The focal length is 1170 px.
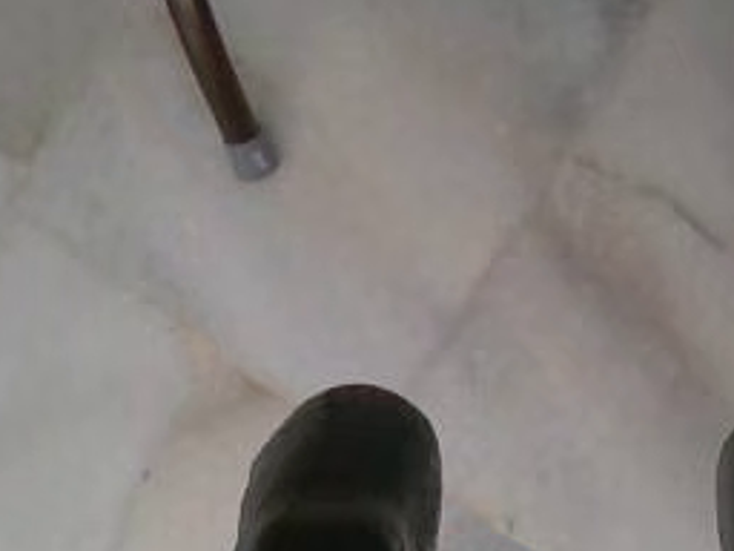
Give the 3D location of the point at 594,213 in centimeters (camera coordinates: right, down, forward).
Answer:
(12.4, -3.4, 63.0)

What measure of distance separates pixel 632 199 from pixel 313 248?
17.7 centimetres

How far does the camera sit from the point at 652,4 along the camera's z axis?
24.90 inches

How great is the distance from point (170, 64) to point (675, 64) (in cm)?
28.2

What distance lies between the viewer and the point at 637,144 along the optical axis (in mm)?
627

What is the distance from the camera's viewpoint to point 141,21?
696 millimetres

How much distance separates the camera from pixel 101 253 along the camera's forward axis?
694 millimetres

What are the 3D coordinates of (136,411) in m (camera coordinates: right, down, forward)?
(-0.130, 0.078, 0.683)

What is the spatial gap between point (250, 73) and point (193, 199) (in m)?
0.078

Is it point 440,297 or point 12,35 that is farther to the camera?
point 12,35

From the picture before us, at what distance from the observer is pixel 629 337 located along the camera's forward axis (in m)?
0.613

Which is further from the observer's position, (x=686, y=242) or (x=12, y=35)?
(x=12, y=35)

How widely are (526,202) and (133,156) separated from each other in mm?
226

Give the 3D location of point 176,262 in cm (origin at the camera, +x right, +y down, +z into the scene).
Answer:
(-10.6, -0.7, 68.1)

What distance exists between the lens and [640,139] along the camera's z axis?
2.056ft

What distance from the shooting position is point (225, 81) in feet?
2.087

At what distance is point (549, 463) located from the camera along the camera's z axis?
62.0 centimetres

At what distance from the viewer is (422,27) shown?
66.2 cm

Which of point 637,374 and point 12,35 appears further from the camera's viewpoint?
point 12,35

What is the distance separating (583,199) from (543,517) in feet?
0.572

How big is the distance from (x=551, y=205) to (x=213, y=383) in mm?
214
